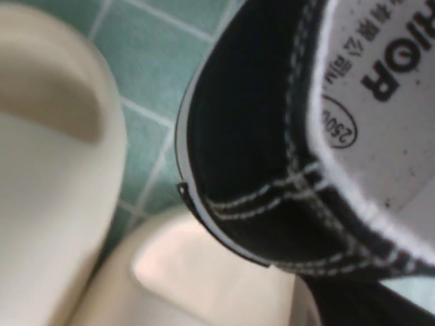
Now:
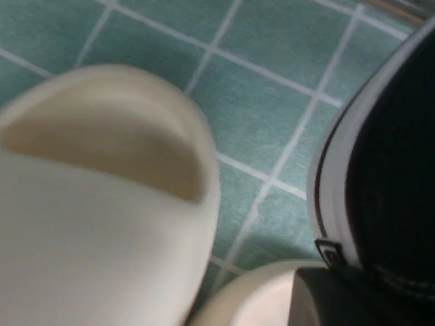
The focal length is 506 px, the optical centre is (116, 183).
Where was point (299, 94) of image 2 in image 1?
[198, 41]
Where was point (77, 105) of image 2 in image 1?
out of view
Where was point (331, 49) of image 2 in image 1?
out of view
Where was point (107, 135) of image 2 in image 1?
[11, 78]
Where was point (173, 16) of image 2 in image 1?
out of view
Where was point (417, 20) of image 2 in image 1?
out of view
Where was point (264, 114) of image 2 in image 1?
[166, 59]
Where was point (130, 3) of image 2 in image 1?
out of view
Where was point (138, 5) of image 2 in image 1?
out of view
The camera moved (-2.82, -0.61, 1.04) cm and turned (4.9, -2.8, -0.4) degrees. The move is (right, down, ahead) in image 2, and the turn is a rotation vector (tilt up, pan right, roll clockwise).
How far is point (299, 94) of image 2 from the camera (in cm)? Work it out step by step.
Match in image 1: (198, 41)
Lens distortion: small
Corrected for the turn = (198, 41) rotated by (-4.9, 2.8, 0.4) degrees = (223, 86)
Disparity in x = 223 - 299 = -76 px
Pixels from centre = 223 - 116 = 107 px
Depth = (focal length * move right - pixels from centre * move ahead) / disparity = (506 * (-2.82) - 107 * 1.04) / (-76) = (-1426.92 - 111.28) / (-76) = -1538.2 / (-76) = 20.2 cm
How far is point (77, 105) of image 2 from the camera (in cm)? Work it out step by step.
Match in image 1: out of view, so can't triangulate
Estimated depth ~ 19.4 cm
